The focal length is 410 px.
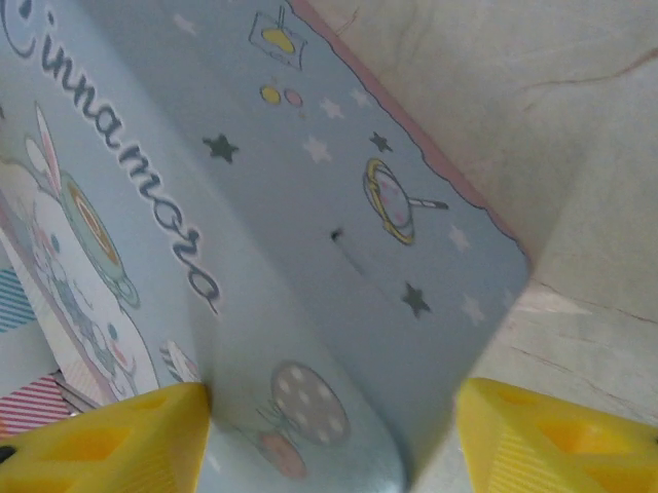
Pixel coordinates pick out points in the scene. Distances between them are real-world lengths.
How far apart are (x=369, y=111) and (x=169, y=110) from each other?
0.054 metres

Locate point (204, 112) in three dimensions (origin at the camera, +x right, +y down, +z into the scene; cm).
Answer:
(-2.3, -2.6, 7.8)

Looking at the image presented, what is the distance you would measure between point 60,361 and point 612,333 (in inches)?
25.22

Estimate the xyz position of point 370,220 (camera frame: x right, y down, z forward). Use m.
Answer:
(0.010, -0.006, 0.086)

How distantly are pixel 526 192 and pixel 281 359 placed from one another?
0.250 ft

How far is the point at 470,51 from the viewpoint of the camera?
10.1cm

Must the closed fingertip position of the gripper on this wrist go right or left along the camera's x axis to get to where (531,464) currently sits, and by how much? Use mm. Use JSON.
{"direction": "right", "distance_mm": 30}

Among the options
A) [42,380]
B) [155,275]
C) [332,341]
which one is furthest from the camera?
[42,380]

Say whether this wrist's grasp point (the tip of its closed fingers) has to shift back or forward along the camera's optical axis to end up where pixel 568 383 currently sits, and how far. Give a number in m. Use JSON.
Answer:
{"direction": "forward", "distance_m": 0.022}

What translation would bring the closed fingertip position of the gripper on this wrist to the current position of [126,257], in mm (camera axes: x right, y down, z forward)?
(-48, -33, 2)

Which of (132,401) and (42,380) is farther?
(42,380)

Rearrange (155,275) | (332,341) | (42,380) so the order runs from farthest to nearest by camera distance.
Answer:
1. (42,380)
2. (155,275)
3. (332,341)

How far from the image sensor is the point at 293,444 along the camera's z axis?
8.2 cm

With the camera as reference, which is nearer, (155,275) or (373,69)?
(155,275)

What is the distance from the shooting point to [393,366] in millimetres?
71

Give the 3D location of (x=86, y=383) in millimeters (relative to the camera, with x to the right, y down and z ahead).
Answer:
(-296, 170, 500)

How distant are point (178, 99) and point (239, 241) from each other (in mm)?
31

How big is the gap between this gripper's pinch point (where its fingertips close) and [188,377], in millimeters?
35

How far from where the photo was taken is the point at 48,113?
9.4 centimetres

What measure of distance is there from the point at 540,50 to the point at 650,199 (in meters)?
0.042

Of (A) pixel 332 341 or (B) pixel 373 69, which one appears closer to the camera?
(A) pixel 332 341

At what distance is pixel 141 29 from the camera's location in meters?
0.080

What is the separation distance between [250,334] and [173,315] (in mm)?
25

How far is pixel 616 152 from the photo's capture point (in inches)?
3.53

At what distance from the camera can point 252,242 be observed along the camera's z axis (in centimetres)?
7.0

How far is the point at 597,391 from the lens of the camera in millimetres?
111

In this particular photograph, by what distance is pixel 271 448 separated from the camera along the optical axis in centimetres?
8.7
